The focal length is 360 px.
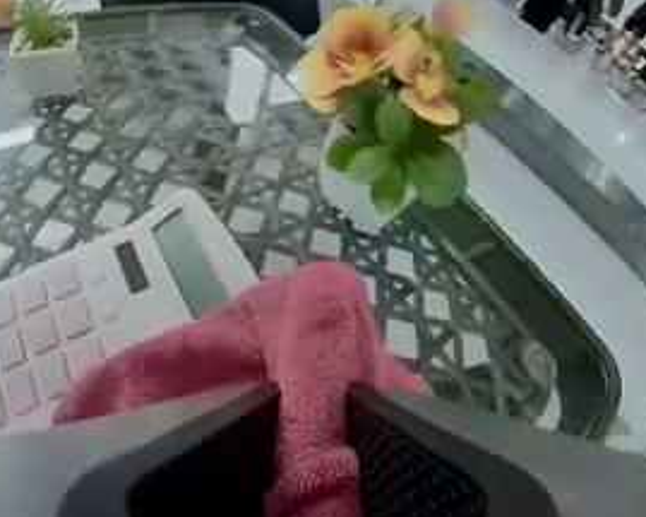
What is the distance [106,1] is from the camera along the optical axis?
74.5 centimetres

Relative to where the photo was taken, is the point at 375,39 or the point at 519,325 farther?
the point at 519,325

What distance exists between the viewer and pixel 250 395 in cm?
9.7

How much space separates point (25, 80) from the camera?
217 millimetres

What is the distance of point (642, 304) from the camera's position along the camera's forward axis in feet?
3.482

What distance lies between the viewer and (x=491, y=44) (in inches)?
30.80

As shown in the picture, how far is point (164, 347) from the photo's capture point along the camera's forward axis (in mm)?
127

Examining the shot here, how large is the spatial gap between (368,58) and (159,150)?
184mm

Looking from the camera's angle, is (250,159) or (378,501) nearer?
(378,501)

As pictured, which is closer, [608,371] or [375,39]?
[375,39]

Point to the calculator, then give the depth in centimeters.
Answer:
[68,308], 15.1 centimeters

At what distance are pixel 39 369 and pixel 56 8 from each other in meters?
0.271

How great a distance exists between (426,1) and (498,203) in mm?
677

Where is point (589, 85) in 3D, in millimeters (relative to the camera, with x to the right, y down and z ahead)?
(831, -511, 887)

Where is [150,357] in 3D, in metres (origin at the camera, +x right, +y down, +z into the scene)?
(-0.064, 0.038, 0.126)

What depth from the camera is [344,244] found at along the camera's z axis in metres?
0.263

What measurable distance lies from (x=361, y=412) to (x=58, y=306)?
146 mm

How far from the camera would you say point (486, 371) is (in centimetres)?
23.1
